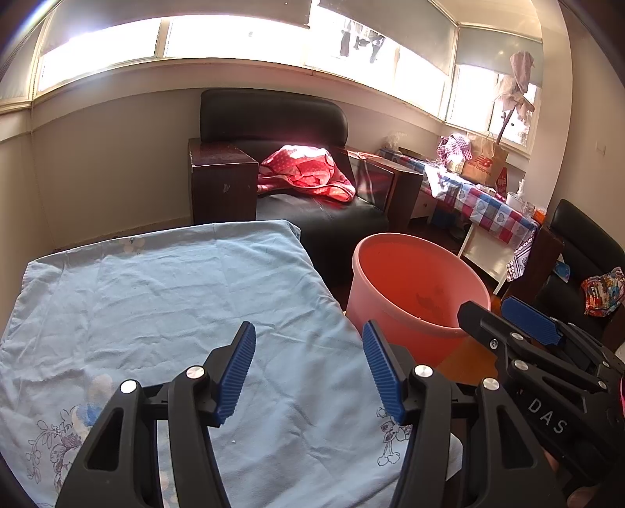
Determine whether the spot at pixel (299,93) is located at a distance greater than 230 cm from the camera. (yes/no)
No
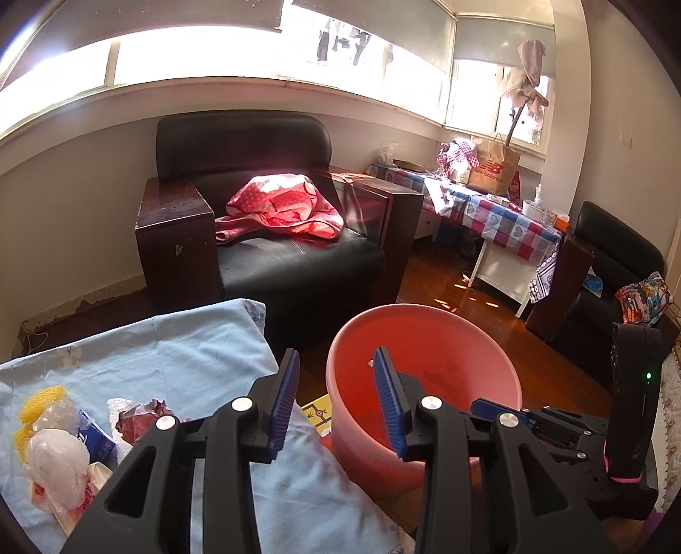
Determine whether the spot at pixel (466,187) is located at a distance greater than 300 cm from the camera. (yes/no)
No
